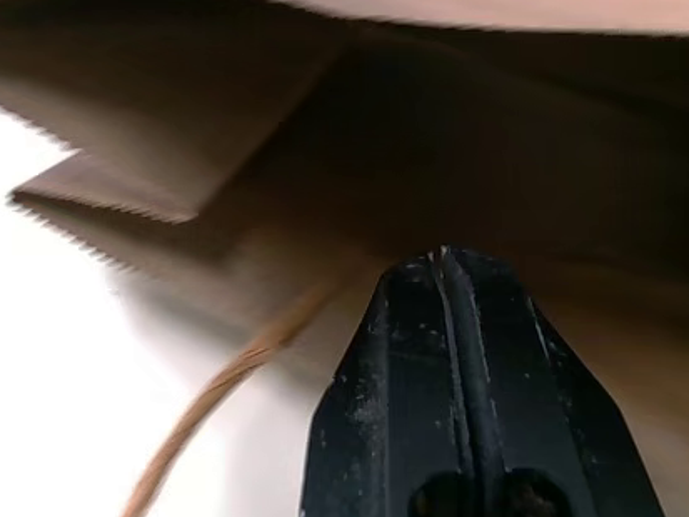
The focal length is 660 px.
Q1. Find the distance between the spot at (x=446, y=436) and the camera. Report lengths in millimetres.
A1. 61 millimetres.

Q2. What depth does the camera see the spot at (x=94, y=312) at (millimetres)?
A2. 137 millimetres.

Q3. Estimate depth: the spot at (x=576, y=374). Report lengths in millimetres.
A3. 67 millimetres.

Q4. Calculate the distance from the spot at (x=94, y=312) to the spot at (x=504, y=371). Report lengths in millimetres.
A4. 98 millimetres.

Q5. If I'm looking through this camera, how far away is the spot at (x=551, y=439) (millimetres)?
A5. 61 millimetres.

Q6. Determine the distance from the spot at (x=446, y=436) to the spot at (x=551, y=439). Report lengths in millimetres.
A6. 10 millimetres.

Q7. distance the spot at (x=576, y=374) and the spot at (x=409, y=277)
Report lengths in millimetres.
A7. 23 millimetres.

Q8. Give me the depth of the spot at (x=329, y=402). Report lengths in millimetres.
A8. 67 millimetres.

